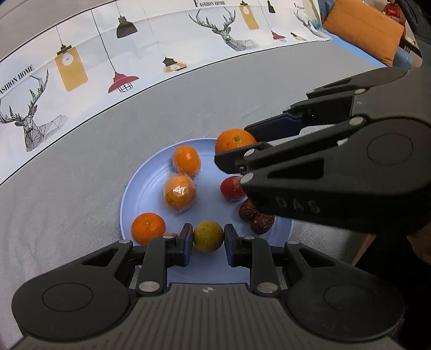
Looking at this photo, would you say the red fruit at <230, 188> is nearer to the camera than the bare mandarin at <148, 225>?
No.
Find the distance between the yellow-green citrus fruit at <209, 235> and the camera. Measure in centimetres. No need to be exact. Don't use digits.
Fifteen centimetres.
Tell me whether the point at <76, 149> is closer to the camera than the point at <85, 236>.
No.
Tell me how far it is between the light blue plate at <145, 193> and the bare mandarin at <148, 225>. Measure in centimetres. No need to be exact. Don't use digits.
Six centimetres.
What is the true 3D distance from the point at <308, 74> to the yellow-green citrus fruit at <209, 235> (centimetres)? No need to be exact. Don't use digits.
Fifty-two centimetres.
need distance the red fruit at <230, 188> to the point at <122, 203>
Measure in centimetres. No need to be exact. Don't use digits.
Thirteen centimetres.
